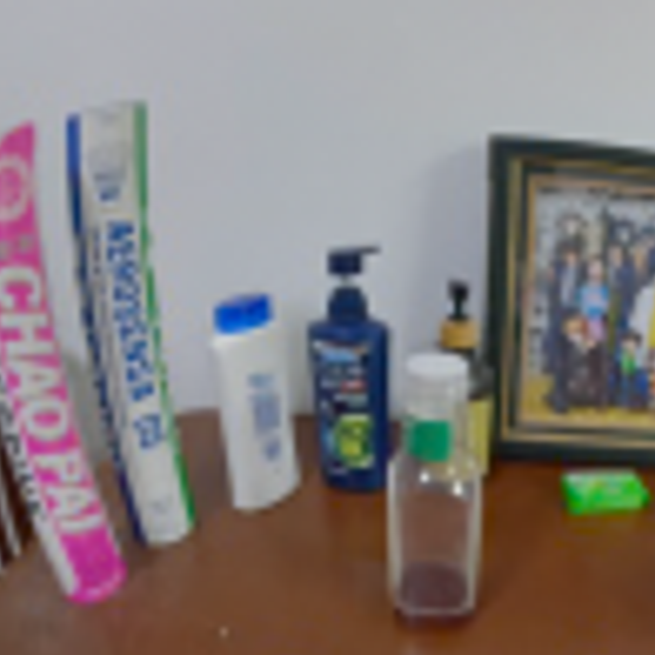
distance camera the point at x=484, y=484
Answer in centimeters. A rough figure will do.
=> It's about 56 cm away.
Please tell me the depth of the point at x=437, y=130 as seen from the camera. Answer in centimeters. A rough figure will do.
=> The depth is 62 cm.
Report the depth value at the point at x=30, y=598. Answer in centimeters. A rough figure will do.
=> Close to 44 cm.
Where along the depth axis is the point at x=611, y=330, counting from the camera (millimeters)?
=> About 553 mm.
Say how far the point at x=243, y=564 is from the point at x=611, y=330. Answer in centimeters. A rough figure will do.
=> The distance is about 43 cm.
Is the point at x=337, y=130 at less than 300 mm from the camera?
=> No
